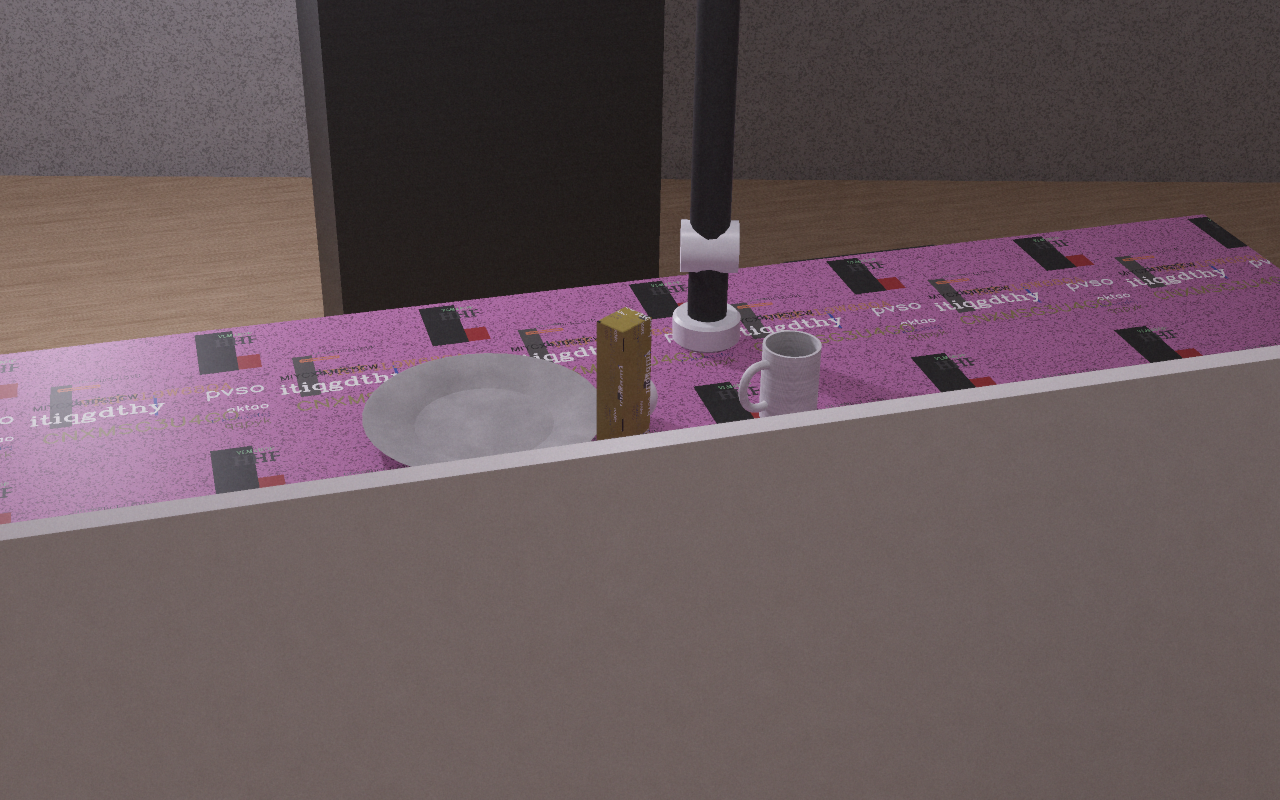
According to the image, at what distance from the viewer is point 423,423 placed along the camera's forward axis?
188.3 centimetres

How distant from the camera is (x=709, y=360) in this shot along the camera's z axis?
2.025 m

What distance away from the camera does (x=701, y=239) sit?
197.9 cm

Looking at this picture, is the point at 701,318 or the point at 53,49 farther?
the point at 53,49

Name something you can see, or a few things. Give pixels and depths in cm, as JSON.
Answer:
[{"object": "mug", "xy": [785, 374], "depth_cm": 185.6}, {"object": "box", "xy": [623, 374], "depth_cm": 172.1}]

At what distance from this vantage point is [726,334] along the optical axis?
2031 mm

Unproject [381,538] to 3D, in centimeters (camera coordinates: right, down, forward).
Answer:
(-18.8, 10.1, 122.7)

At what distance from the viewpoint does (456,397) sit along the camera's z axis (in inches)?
76.10

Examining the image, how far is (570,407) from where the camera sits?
1905 millimetres

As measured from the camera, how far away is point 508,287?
129.21 inches

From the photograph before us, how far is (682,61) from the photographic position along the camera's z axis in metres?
4.619

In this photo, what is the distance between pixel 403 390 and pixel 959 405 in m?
0.799

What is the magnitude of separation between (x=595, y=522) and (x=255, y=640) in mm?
265

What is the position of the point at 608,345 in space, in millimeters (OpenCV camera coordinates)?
(-32, -55, 1717)

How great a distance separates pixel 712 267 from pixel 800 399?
8.54 inches

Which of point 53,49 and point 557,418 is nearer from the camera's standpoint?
point 557,418

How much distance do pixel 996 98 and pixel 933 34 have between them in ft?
0.871

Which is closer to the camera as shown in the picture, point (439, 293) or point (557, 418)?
point (557, 418)
